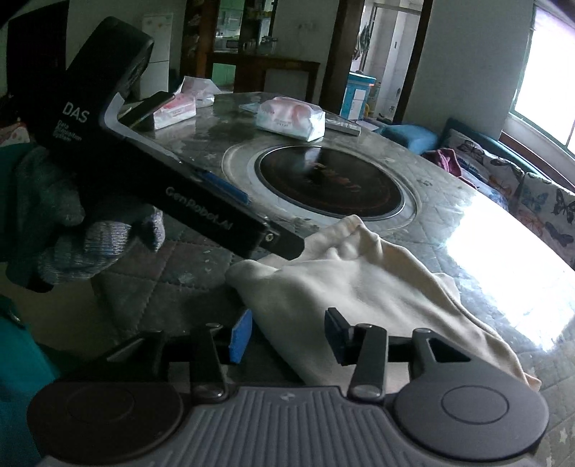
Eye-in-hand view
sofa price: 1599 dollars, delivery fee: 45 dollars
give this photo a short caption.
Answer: a black gripper hovers over a crumpled pale cloth on a dark tiled table.
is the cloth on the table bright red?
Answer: no, it's a pale beige or off-white colour.
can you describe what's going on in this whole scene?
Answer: a black handheld gripper is reaching over a dark tiled table where a crumpled, pale piece of cloth is lying. behind the cloth there's a round, dark turntable-like disc set in the table, with a few plastic packs nearby. further back you can see a sofa with patterned cushions, a bright window and doorways.
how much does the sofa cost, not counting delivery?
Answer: the sofa costs 1599 dollars.
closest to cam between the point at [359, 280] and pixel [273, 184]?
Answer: The point at [359, 280]
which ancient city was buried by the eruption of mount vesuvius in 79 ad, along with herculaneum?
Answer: it was pompeii.
